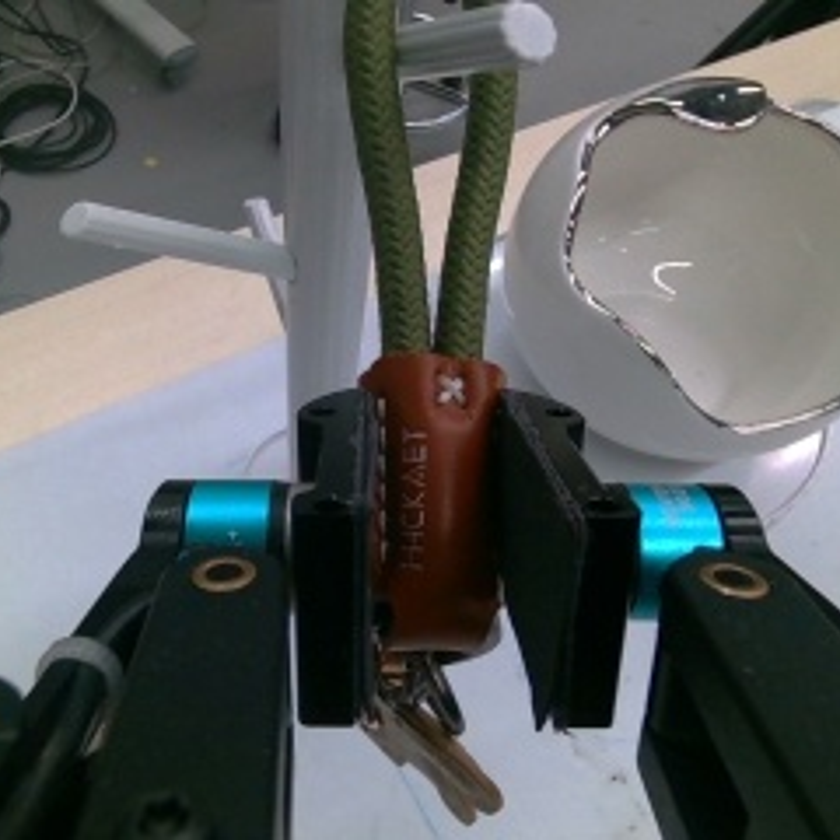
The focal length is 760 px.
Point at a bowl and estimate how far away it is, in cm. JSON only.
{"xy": [712, 257], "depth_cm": 30.8}
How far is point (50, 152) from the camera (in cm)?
130.6
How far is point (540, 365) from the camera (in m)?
0.267
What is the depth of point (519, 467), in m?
0.094
